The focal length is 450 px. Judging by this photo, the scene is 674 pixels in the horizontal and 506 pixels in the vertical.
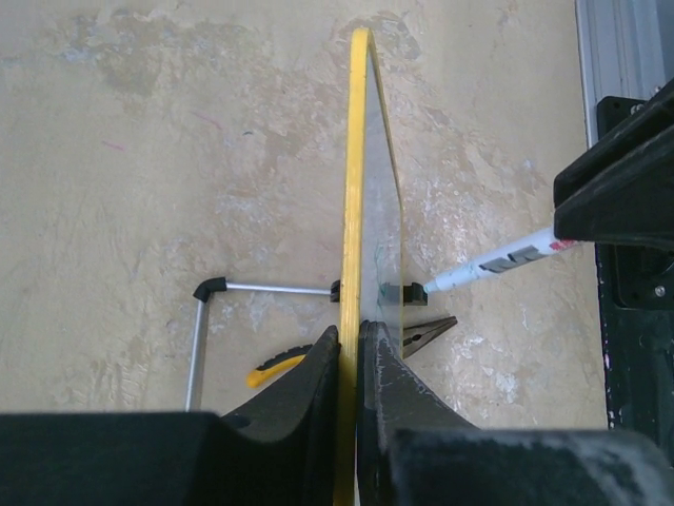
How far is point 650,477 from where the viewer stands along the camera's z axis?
0.097 feet

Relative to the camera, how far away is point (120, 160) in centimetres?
36.5

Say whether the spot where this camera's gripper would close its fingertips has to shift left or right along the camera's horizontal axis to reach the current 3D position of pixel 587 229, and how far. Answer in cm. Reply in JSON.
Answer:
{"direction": "right", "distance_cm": 7.3}

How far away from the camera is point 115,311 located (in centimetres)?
34.0

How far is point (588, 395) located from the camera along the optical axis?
1.143 ft

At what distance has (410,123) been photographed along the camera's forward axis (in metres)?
0.391

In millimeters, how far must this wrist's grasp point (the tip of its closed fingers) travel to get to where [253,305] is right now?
211

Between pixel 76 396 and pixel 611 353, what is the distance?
40.9cm

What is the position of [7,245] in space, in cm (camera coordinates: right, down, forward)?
(-23.4, -0.6, 34.5)

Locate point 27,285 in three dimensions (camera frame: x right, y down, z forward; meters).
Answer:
(-0.217, 0.023, 0.340)

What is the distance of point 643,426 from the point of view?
342 millimetres

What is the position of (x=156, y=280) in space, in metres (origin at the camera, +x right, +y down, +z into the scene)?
(-0.131, 0.021, 0.347)

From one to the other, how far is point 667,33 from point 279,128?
410mm

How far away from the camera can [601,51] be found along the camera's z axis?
422 millimetres

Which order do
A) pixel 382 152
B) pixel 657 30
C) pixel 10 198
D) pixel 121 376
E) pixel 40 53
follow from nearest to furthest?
pixel 382 152 → pixel 121 376 → pixel 10 198 → pixel 40 53 → pixel 657 30

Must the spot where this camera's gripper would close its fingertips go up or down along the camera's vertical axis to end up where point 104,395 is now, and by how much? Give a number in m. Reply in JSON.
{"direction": "down", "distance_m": 0.073}

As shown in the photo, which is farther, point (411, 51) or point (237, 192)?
point (411, 51)

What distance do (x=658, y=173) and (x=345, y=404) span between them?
0.105 metres

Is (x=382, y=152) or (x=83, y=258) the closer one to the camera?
(x=382, y=152)

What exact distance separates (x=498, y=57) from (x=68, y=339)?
427 millimetres

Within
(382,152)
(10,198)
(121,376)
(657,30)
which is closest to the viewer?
(382,152)

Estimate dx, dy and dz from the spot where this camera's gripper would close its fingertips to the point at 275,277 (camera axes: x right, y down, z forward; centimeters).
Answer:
(-5.3, -0.7, 20.5)

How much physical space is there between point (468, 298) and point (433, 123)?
156 millimetres

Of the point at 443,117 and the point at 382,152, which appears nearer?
the point at 382,152

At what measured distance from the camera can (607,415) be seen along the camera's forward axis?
1.134ft

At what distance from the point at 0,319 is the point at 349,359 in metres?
0.317

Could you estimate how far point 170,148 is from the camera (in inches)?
14.59
